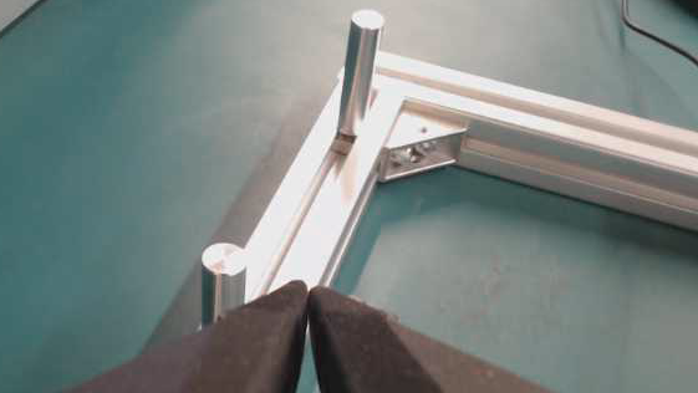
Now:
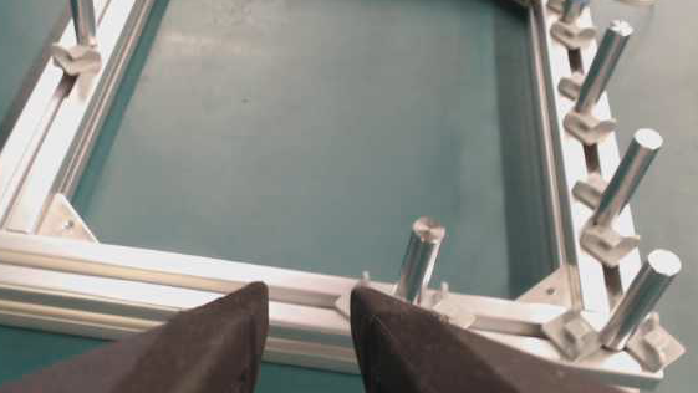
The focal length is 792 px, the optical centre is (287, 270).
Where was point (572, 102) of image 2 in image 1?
out of view
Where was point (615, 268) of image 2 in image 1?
out of view
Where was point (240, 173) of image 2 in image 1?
out of view
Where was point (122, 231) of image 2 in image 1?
out of view
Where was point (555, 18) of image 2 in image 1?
out of view
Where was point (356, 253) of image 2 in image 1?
out of view
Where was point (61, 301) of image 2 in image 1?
out of view
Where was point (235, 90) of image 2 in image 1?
out of view
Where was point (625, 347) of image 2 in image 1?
out of view
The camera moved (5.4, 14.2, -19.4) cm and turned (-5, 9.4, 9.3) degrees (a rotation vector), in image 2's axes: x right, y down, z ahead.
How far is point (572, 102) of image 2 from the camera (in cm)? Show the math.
In image 1: out of view, so can't triangulate
Depth by eye ~ 43.3 cm
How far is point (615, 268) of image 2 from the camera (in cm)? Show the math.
In image 1: out of view, so can't triangulate
Depth by eye ~ 36.1 cm
